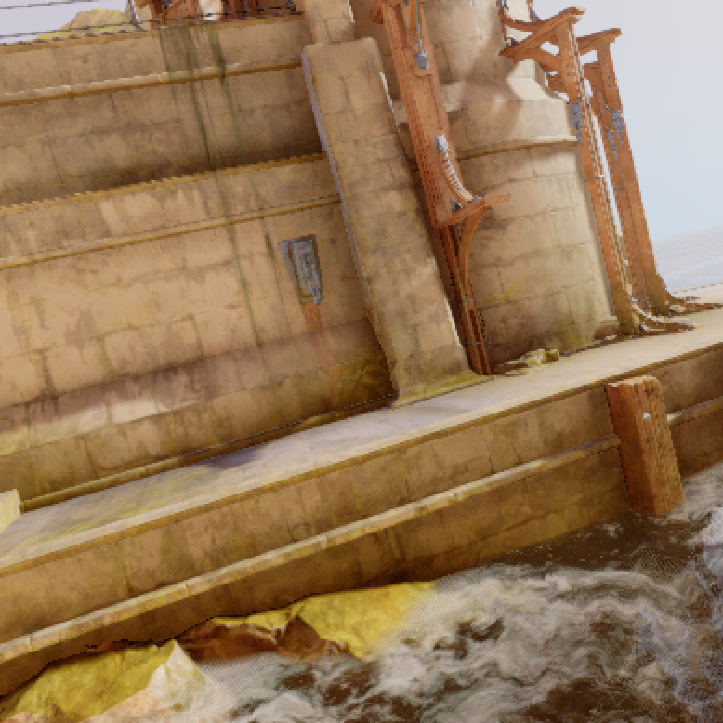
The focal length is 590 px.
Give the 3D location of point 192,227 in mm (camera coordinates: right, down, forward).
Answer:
(-2316, -1840, 8133)

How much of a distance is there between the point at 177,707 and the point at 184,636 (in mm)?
627

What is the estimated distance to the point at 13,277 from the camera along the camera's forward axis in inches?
303

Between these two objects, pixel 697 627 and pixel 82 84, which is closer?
pixel 697 627

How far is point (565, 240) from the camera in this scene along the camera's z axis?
9573mm

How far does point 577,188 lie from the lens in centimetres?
991

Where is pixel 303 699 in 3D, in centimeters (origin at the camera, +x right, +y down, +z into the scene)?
(-52, 306, 544)

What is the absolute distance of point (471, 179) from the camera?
898 centimetres

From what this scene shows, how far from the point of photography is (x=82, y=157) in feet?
26.5

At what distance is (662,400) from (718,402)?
114cm

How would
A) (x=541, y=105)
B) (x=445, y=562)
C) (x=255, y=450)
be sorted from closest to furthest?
(x=445, y=562) < (x=255, y=450) < (x=541, y=105)

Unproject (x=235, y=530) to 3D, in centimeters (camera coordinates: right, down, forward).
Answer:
(-121, 161, 572)

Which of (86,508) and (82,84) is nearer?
(86,508)

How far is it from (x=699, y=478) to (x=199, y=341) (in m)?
6.64

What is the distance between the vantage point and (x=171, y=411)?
25.7ft

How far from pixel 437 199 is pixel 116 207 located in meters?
4.41

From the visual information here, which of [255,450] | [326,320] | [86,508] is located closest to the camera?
[86,508]

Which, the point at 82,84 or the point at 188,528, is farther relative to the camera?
the point at 82,84

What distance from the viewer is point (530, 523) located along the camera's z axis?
6538 mm

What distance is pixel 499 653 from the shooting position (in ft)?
19.3

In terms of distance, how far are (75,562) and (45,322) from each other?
372cm

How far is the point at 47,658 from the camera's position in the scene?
5319 mm

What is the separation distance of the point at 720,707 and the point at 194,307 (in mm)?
7214
